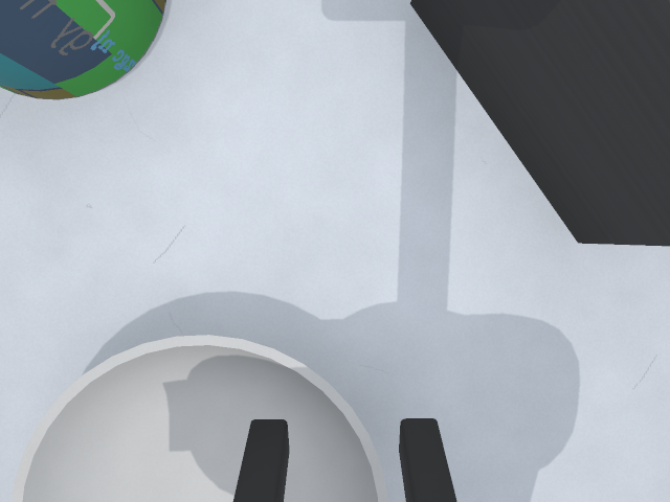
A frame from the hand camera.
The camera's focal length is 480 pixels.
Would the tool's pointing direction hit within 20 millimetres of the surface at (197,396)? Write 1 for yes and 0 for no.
0

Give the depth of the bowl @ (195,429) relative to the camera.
Approx. 160 millimetres.

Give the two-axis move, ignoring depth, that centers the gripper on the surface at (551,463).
Right by 73 millimetres; down by 29 millimetres.

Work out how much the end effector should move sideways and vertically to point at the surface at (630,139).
Right by 65 millimetres; up by 87 millimetres.

